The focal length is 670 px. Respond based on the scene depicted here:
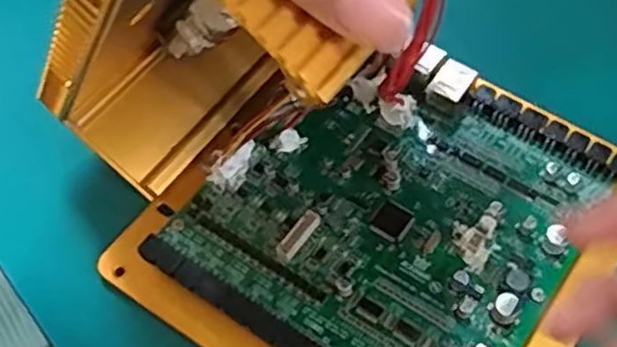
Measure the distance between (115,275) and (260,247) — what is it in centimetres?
6.4

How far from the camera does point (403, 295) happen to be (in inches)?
10.58

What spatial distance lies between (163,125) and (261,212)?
0.066m

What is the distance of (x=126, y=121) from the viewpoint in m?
0.312

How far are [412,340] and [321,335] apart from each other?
0.119 feet

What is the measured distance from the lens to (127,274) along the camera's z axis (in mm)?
292

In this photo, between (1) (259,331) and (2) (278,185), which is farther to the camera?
(2) (278,185)

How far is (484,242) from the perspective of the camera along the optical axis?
27.5cm

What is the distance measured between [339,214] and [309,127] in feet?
0.162

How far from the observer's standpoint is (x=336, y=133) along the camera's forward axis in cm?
31.4

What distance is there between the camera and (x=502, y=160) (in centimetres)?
30.0

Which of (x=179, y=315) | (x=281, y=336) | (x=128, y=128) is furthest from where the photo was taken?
(x=128, y=128)

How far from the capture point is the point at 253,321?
260mm

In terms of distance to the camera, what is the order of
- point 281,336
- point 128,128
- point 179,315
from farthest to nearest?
1. point 128,128
2. point 179,315
3. point 281,336

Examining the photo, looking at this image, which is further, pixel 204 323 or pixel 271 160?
pixel 271 160

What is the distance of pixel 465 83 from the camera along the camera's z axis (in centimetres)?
30.8

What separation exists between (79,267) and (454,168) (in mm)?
172

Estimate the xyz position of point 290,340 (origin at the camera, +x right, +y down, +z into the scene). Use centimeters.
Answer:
(-0.7, 6.4, 25.2)

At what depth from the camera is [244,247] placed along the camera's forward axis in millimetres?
285

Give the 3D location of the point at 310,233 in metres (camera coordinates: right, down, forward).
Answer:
(0.001, 0.026, 0.284)

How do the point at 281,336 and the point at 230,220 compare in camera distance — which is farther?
the point at 230,220

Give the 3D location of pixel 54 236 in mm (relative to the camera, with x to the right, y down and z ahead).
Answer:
(-113, 29, 311)

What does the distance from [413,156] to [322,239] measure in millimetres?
58
